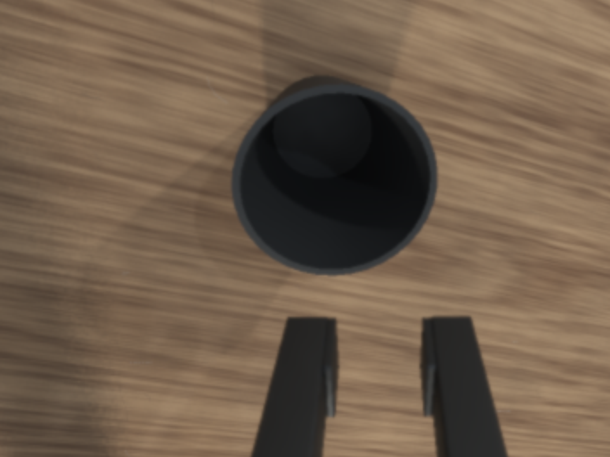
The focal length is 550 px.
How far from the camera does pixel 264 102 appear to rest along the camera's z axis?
0.881ft

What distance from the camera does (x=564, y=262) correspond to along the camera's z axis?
1.047 ft

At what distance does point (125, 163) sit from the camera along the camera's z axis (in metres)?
0.28

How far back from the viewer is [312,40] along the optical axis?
10.08 inches

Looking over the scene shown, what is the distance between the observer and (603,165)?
0.29 metres

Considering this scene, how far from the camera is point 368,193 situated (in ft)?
0.85

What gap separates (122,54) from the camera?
0.842ft
